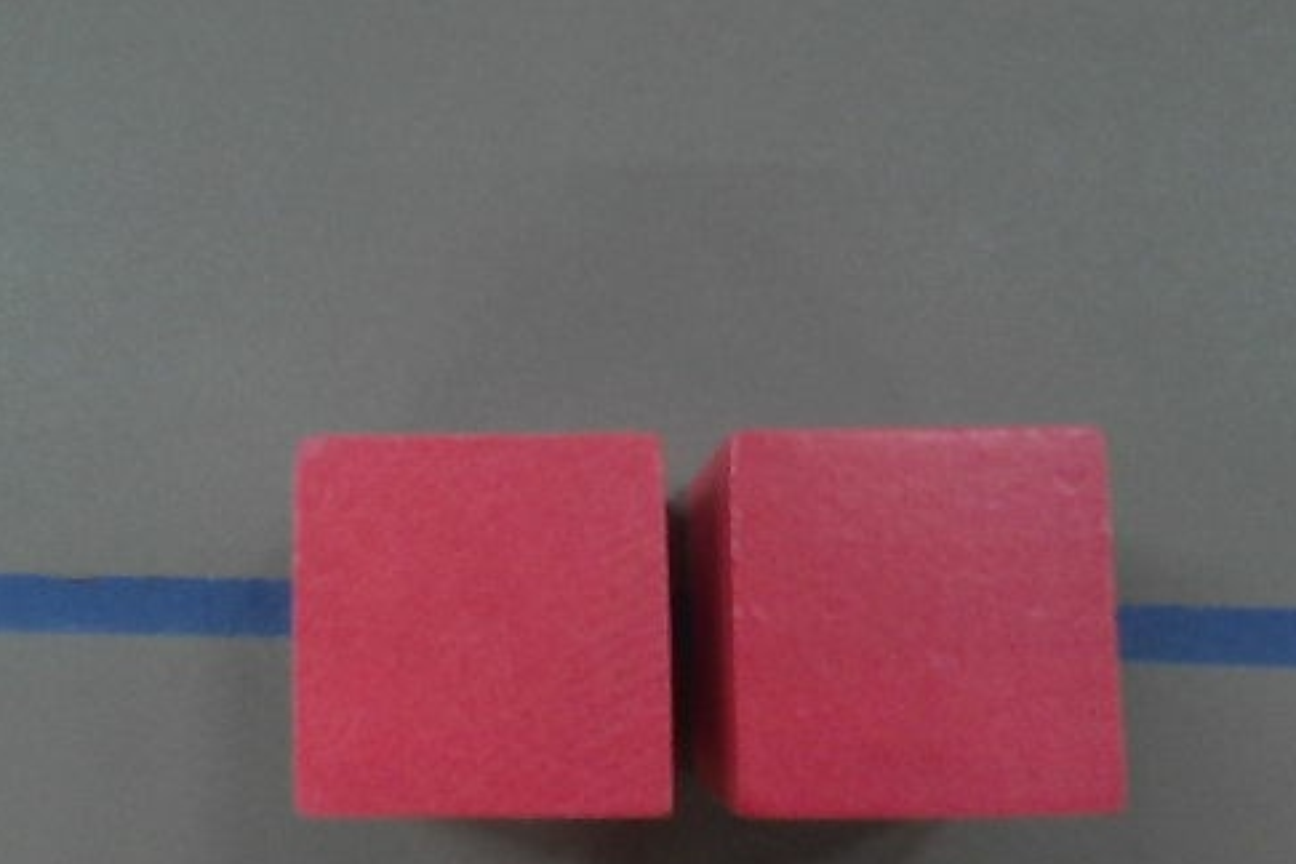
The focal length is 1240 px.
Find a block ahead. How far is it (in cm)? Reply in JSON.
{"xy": [905, 590], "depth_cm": 16.3}
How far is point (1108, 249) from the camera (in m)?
0.219
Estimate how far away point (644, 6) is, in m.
0.221
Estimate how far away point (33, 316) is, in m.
0.216
